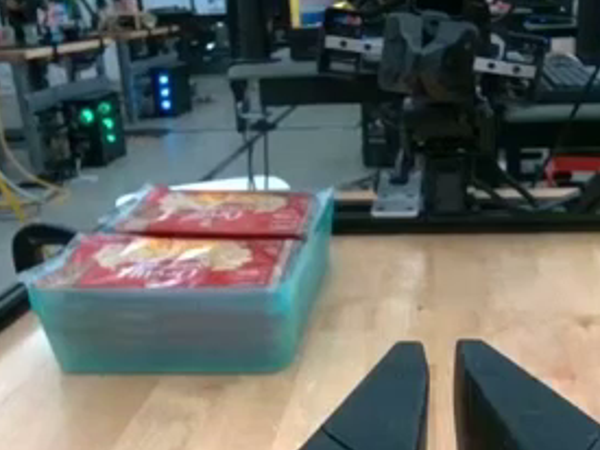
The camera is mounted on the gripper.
viewer distance to the spot at pixel (3, 385): 50.4cm
more remote of the spot at pixel (568, 285) and the spot at pixel (108, 365): the spot at pixel (568, 285)
camera-to-spot at pixel (295, 12) distance: 136.6cm
camera depth of the spot at pixel (459, 298): 57.9cm
the spot at pixel (276, 446) depth (from camera): 40.7cm
distance camera to the spot at pixel (302, 97): 111.2cm
